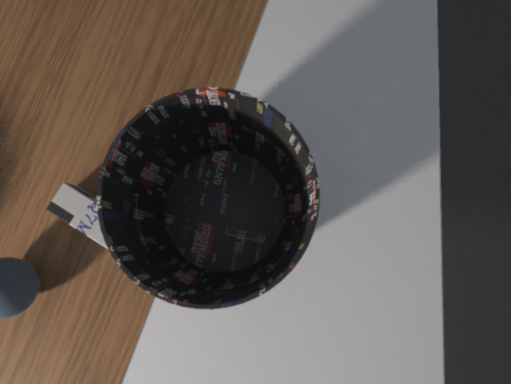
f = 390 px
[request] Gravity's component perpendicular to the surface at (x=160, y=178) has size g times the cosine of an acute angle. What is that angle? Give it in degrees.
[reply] 83 degrees.
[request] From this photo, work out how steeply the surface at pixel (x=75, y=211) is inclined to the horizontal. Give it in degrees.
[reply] 0 degrees.
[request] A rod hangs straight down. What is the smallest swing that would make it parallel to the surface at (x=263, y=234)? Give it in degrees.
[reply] 90 degrees.
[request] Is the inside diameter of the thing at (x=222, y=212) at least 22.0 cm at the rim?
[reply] Nope.
